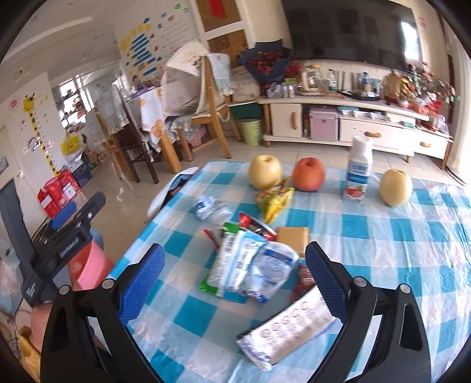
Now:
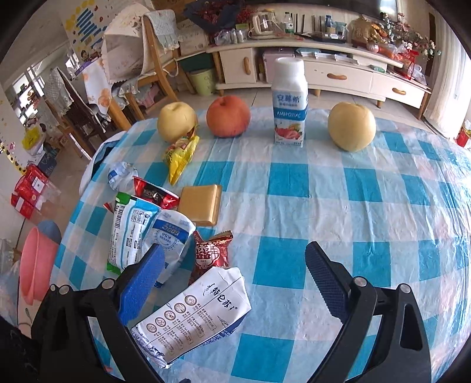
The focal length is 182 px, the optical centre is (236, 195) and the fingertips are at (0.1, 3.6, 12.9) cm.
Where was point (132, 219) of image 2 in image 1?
[245, 247]
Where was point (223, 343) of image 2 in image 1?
[315, 344]
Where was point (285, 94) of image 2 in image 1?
[358, 164]
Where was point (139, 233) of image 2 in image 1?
[251, 258]
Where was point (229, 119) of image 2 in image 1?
[313, 177]
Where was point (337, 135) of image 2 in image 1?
[386, 195]
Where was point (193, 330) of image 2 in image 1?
[303, 330]
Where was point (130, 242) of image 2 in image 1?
[241, 265]
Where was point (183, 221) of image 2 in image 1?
[288, 252]
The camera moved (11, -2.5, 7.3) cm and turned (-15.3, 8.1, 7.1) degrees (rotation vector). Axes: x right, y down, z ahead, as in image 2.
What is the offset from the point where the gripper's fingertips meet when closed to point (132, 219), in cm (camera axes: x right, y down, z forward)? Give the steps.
Match in image 1: (245, 247)
Lens distortion: too large to triangulate
Estimated depth ≈ 19.8 cm
Right of the camera ≈ -12.9 cm
Down from the camera ≈ 3.1 cm
Offset = (right, down, depth) - fingertips = (-12.9, 3.1, 19.8) - (0.1, 3.6, 12.9) = (-13.0, -0.5, 6.9) cm
Between the fingers? no
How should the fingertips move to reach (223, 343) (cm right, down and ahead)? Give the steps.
Match in image 1: (315, 344)
Lens distortion: too large to triangulate
Estimated depth ≈ 14.3 cm
Right of the camera ≈ -1.4 cm
Down from the camera ≈ 15.7 cm
Offset = (right, down, depth) - fingertips = (-1.4, 15.7, 14.3) - (0.1, 3.6, 12.9) = (-1.5, 12.1, 1.4) cm
Between the fingers? no
